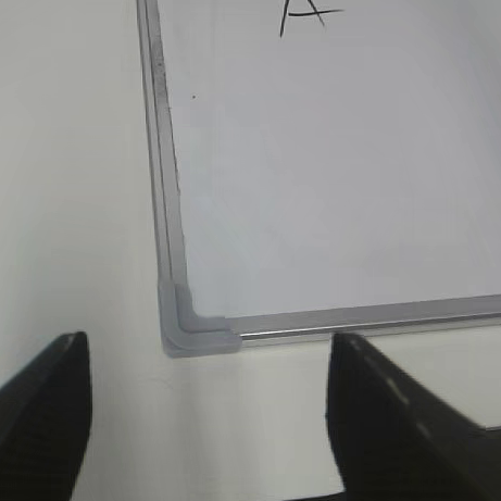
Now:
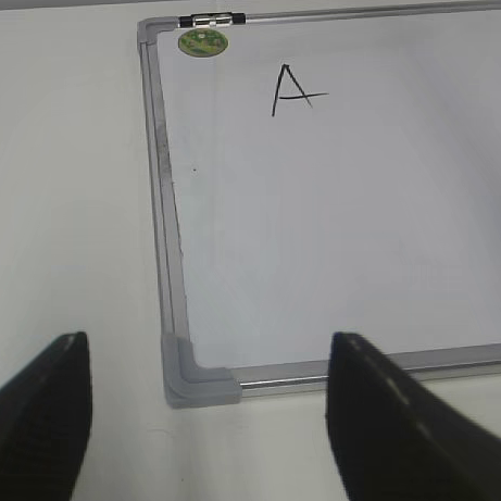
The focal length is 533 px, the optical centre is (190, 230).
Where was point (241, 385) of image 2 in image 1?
[241, 336]
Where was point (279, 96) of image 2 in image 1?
[289, 12]
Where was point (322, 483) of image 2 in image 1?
[322, 435]
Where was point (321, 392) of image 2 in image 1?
[323, 342]
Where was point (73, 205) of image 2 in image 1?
[60, 134]
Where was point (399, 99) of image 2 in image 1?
[420, 19]
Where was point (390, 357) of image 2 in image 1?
[397, 306]
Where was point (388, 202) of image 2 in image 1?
[402, 138]
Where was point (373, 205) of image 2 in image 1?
[386, 141]
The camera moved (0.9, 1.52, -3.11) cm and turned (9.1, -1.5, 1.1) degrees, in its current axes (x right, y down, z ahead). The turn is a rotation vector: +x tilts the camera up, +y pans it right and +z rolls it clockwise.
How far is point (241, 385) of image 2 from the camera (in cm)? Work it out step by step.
Match in image 1: (241, 336)
Lens distortion: small
Corrected for the turn = (241, 336) rotated by (-9.1, 1.5, -1.1) degrees = (261, 427)
Shift in y = 427 − 385 = 42 px
Pixels from centre = 427 − 230 = 197 px
Depth = (focal length × move down − pixels from centre × move ahead) ÷ shift = (533 × 1.52 − 197 × (-3.11)) ÷ 42 = (810.16 − (-612.67)) ÷ 42 = 1422.83 ÷ 42 = 33.9 cm
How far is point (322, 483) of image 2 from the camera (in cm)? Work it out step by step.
Match in image 1: (322, 435)
Lens distortion: small
Corrected for the turn = (322, 435) rotated by (-9.1, 1.5, -1.1) degrees = (353, 538)
Shift in y = 538 − 483 = 55 px
Pixels from centre = 538 − 230 = 308 px
Depth = (focal length × move down − pixels from centre × move ahead) ÷ shift = (533 × 1.52 − 308 × (-3.11)) ÷ 55 = (810.16 − (-957.88)) ÷ 55 = 1768.04 ÷ 55 = 32.1 cm
